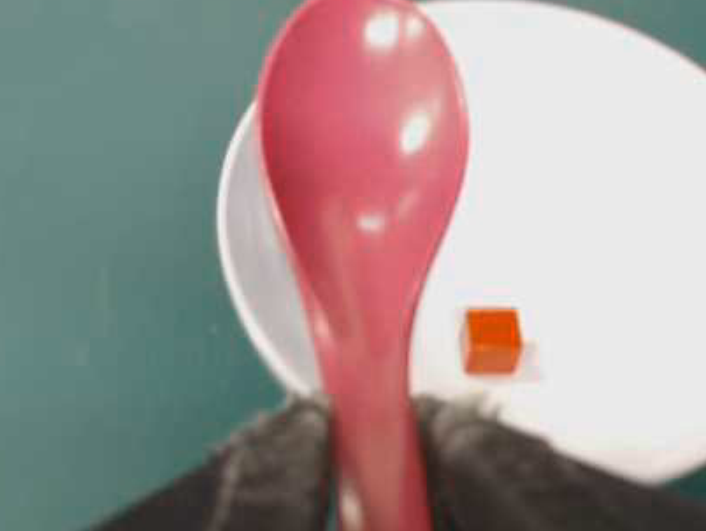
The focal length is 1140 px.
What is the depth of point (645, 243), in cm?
33.9
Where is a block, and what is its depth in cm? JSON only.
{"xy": [490, 341], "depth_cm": 32.3}
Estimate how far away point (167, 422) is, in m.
0.334
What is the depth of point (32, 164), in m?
0.380
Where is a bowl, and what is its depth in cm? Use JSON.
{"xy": [640, 206], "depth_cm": 34.1}
